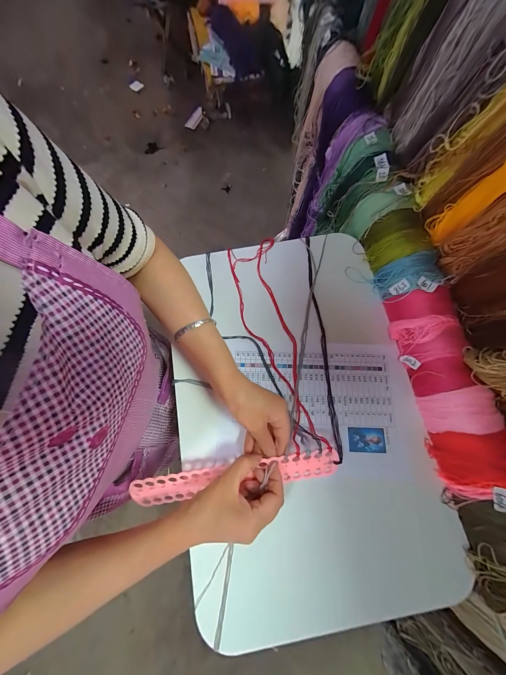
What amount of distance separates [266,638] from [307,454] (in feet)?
0.774

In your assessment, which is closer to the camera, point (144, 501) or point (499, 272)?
point (499, 272)

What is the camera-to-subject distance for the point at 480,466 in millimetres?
302

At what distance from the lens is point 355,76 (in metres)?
0.471

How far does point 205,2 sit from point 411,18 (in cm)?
144.9

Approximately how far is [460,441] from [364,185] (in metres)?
0.448

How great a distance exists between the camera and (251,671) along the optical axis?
0.928 meters

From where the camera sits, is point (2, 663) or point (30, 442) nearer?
point (30, 442)

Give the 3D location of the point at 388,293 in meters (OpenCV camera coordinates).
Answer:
(0.233, -0.075, 0.396)

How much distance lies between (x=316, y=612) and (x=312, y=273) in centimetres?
51.5

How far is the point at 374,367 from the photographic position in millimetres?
392

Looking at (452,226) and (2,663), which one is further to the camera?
(452,226)

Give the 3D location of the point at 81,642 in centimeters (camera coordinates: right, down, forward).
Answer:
(-67.7, 120.8, 91.2)

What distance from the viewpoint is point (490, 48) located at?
272mm

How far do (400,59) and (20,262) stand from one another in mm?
648

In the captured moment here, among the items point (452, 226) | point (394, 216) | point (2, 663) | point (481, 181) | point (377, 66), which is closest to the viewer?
point (2, 663)

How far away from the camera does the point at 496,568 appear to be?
28.7cm

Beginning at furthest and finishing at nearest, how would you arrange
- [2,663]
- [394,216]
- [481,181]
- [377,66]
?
[377,66]
[394,216]
[481,181]
[2,663]

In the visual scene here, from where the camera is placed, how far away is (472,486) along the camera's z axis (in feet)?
0.996

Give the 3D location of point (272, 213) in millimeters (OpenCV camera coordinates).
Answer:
(138, -894, 1663)

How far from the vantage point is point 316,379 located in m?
0.389

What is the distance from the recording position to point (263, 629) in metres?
0.306

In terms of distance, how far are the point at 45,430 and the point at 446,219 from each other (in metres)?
0.536
